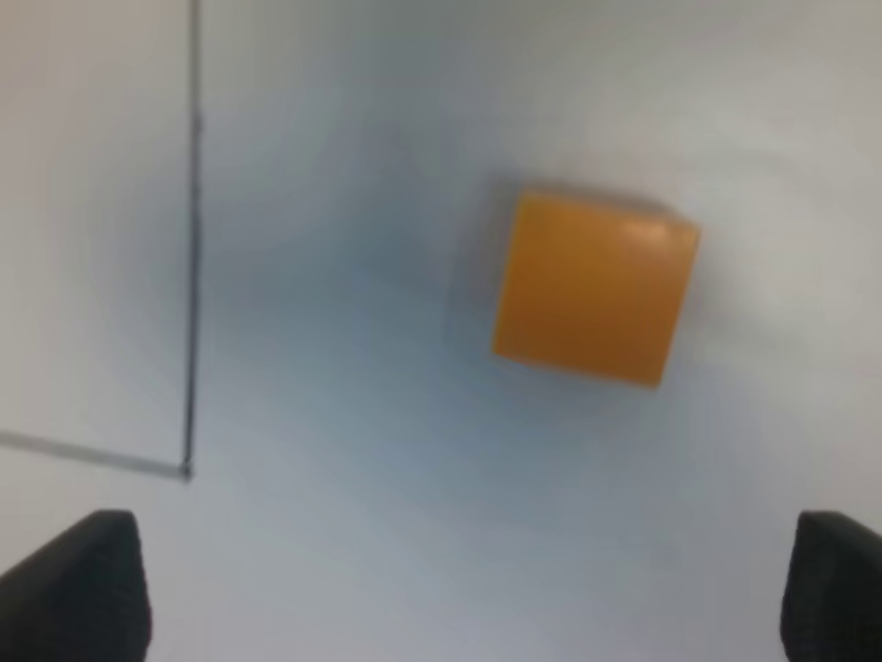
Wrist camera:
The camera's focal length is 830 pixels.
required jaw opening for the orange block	0.042 m
